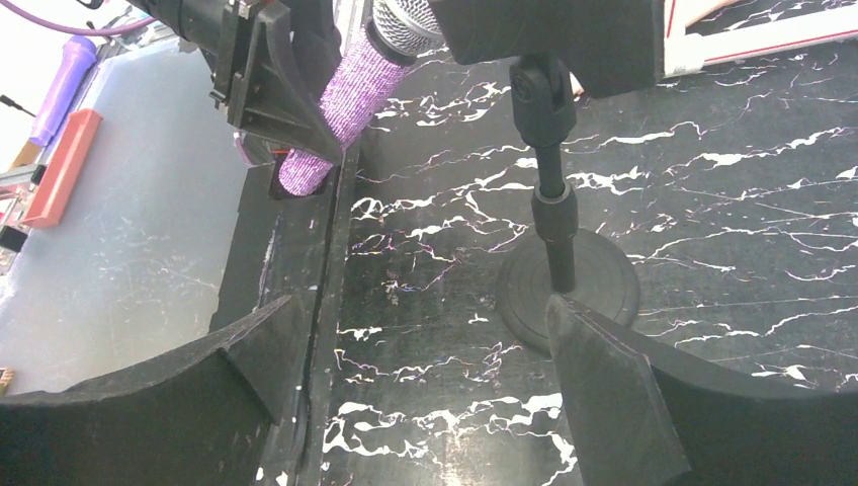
If the gripper moves 90 millimetres in the direction it points, is it still short of the glittery purple microphone at (401, 34), or not? Answer yes or no. -> Yes
Would you need to slide right to line up with the glittery purple microphone at (401, 34)? Answer yes or no. -> No
